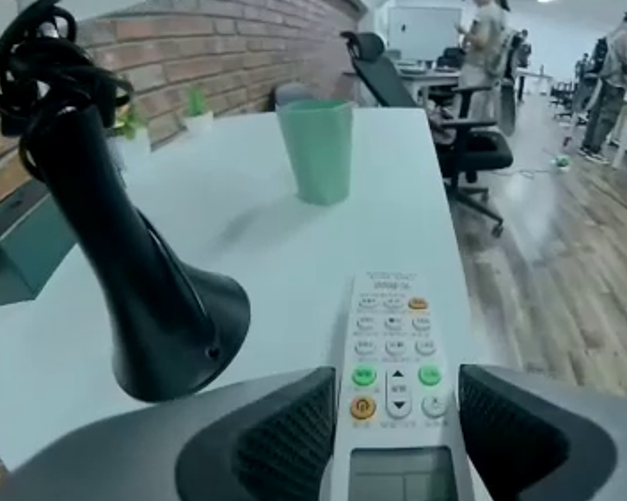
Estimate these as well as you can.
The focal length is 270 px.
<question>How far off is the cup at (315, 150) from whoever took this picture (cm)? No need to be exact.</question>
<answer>About 23 centimeters.</answer>
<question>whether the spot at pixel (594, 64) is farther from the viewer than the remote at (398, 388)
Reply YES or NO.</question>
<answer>YES.</answer>
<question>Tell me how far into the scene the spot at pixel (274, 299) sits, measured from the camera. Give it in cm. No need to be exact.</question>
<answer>About 18 centimeters.</answer>
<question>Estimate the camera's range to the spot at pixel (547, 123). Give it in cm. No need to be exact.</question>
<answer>About 294 centimeters.</answer>
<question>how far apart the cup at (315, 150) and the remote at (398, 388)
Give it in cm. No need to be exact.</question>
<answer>About 20 centimeters.</answer>
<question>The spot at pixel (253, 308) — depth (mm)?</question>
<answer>About 182 millimeters.</answer>
